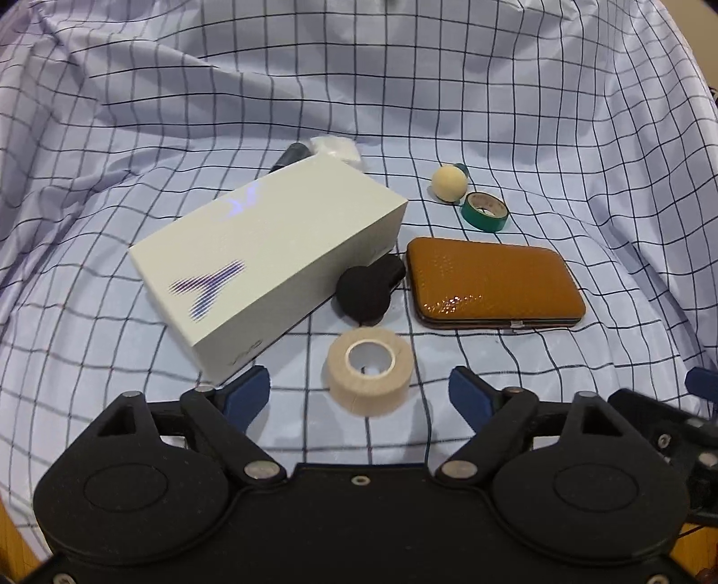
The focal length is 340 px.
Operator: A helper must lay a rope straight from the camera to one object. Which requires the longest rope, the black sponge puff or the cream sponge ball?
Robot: the cream sponge ball
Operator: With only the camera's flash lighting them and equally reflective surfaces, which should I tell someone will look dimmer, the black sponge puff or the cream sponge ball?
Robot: the cream sponge ball
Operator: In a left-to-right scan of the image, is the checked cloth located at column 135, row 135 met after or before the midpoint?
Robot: before
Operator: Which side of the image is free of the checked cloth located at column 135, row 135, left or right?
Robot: right
